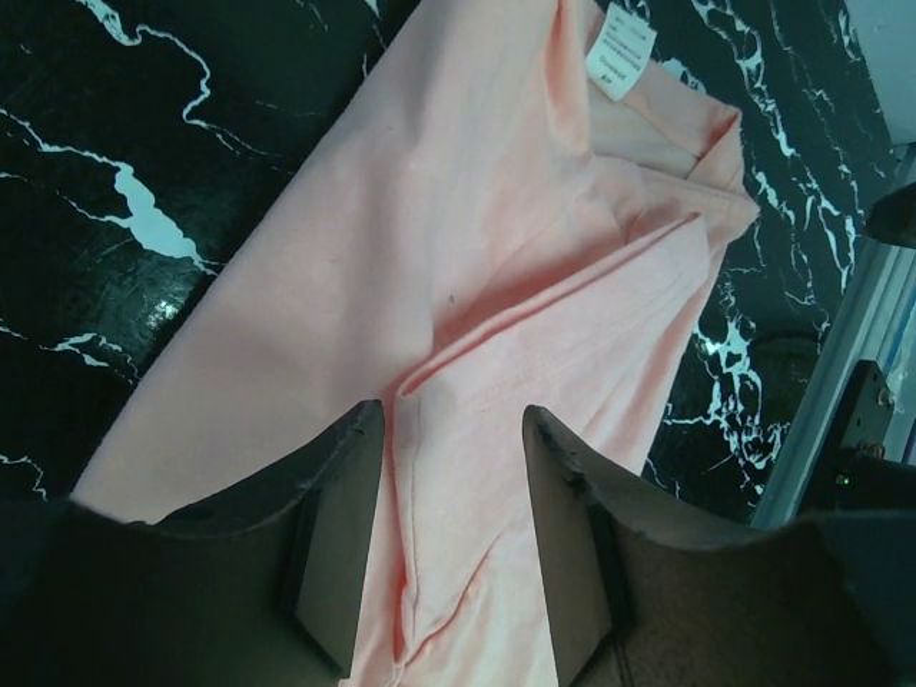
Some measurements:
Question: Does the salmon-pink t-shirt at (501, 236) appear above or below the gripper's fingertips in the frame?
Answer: Above.

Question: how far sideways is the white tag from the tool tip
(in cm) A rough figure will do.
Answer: 7 cm to the right.

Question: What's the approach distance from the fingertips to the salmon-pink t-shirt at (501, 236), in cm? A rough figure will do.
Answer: 8 cm.

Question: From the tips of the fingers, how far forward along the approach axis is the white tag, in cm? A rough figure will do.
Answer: 16 cm.

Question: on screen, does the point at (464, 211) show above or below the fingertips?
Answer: Above.

